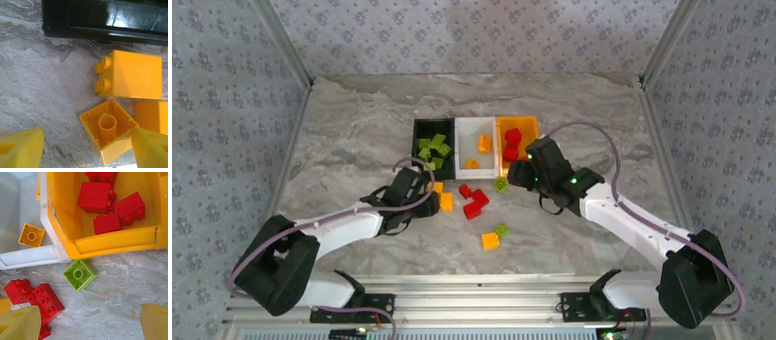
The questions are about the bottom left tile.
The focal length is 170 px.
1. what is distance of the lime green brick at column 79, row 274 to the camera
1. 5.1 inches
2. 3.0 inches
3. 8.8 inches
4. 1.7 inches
3
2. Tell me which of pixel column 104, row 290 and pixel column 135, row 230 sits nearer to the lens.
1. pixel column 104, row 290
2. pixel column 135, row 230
2
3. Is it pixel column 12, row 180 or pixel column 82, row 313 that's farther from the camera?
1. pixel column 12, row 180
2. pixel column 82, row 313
1
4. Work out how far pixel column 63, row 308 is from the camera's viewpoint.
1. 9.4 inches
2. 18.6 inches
1
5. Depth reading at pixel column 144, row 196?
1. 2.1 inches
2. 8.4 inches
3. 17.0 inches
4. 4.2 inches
2
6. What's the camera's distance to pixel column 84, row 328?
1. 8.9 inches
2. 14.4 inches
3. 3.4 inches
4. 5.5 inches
1
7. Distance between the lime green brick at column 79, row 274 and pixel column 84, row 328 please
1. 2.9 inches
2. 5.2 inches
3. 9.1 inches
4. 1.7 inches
1
